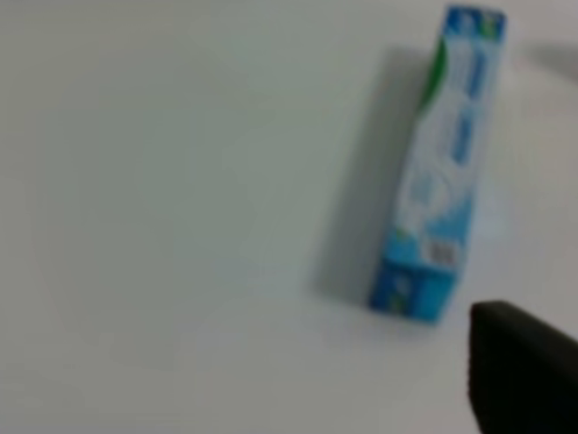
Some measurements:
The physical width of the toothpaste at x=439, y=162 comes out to 4.1 cm.
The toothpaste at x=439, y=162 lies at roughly 40.3 cm from the camera.
